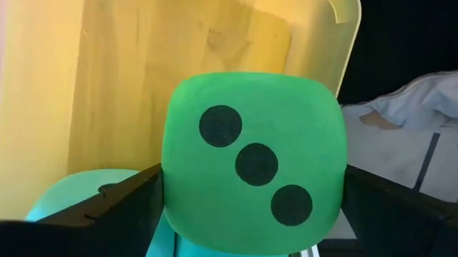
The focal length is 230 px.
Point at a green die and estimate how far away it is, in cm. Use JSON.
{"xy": [255, 149], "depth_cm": 9.4}
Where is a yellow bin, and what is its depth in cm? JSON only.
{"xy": [99, 56], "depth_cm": 17.1}
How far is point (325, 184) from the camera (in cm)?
9.4
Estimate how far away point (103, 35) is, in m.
0.169
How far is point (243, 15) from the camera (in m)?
0.196
